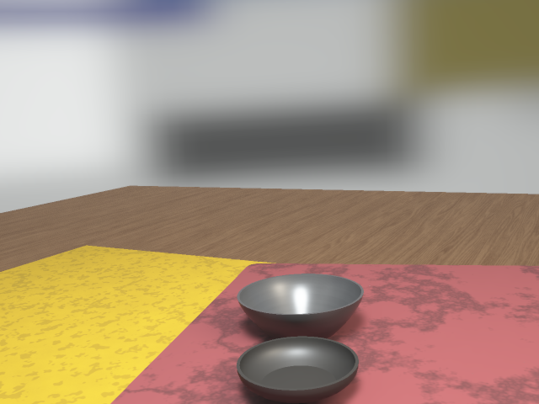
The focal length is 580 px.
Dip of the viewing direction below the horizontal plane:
9°
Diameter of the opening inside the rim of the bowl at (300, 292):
11.0 centimetres
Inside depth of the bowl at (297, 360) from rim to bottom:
1.7 centimetres
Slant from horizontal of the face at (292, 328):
55°
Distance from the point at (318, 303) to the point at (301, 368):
12.8 centimetres
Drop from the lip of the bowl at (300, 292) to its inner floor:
3.3 centimetres
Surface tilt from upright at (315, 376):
90°
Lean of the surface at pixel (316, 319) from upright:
24°
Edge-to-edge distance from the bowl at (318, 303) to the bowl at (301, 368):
1.6 centimetres
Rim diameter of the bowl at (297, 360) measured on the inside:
8.3 centimetres
